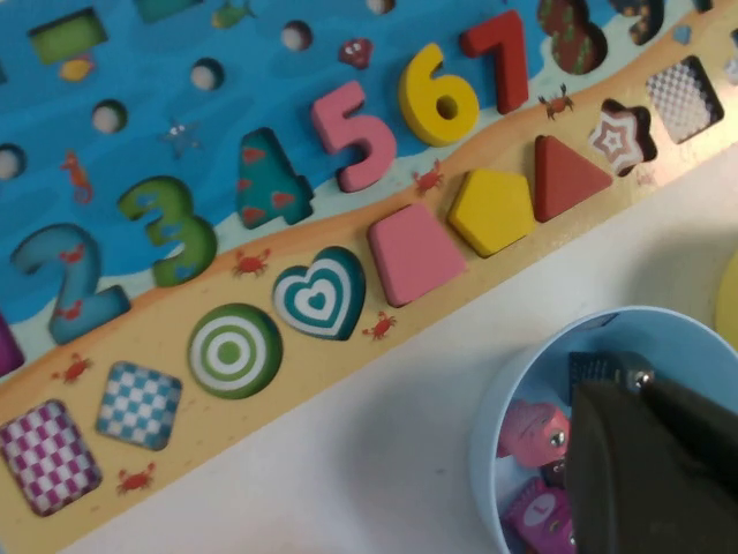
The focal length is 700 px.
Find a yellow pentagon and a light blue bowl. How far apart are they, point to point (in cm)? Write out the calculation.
Yellow pentagon: pixel (490, 214), depth: about 28.2 cm
Light blue bowl: pixel (685, 351), depth: about 28.1 cm
Offset across the image: about 9.4 cm
Depth offset = 28.2 - 28.1 = 0.1 cm
Total distance = sqrt(offset across the image^2 + depth offset^2) = sqrt(9.4^2 + 0.1^2) = 9.4 cm
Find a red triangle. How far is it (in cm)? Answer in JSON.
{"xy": [567, 178], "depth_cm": 29.7}
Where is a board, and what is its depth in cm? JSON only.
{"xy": [251, 191], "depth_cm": 26.6}
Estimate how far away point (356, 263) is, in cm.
27.4
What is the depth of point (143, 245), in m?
0.254
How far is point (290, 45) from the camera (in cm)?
27.6
